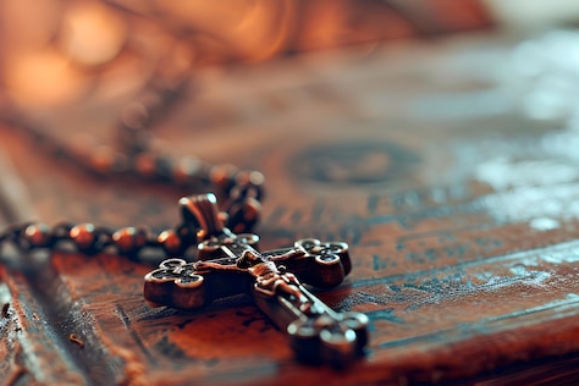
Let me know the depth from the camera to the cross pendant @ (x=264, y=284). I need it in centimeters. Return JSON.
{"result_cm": 20.5}
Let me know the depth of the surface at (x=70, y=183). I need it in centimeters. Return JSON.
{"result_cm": 26.6}
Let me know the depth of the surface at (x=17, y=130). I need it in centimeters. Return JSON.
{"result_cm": 29.7}
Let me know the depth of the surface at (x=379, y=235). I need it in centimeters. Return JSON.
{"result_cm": 23.6}
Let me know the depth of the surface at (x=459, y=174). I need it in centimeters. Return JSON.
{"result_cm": 26.0}
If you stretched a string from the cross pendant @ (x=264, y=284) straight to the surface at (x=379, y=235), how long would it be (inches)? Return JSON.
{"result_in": 1.5}
